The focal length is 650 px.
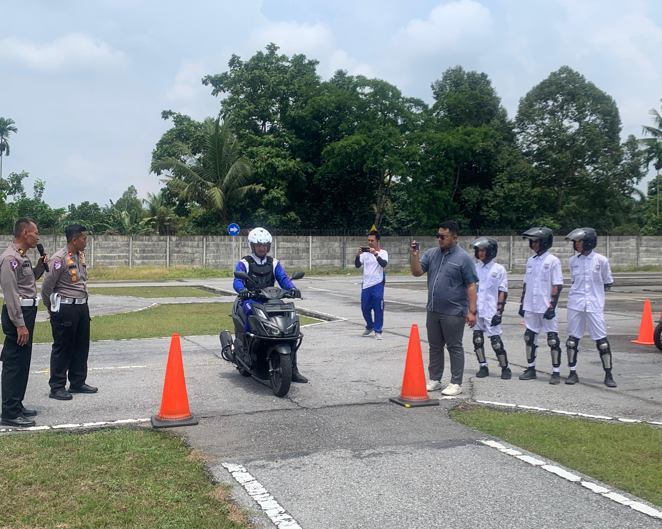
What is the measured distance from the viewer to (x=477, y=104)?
4162 centimetres

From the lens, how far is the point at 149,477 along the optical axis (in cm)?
447

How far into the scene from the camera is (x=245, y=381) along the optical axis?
25.6ft

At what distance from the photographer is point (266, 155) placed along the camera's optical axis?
119 ft

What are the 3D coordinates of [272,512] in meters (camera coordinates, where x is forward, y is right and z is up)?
(3.91, -0.35, -1.50)

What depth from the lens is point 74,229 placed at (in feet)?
23.0

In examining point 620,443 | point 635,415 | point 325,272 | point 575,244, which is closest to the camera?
point 620,443

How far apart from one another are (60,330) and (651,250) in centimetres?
4160

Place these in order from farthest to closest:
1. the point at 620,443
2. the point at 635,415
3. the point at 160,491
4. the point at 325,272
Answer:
the point at 325,272, the point at 635,415, the point at 620,443, the point at 160,491

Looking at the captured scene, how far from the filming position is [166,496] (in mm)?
4113

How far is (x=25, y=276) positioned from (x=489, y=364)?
6148 millimetres

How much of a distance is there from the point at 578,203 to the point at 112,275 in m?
27.2

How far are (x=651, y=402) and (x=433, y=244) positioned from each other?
3162 cm

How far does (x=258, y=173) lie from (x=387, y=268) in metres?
9.24

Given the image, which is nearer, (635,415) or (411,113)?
(635,415)

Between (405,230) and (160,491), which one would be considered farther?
(405,230)

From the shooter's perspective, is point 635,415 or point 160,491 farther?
point 635,415

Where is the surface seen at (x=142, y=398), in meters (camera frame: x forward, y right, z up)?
(6.82, -1.99, -1.41)

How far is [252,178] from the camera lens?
3678 centimetres

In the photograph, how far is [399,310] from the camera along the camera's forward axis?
649 inches

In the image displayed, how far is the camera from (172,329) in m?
12.2

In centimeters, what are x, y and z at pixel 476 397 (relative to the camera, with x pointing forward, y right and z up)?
(707, 159, -145)

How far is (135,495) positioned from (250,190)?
32991mm
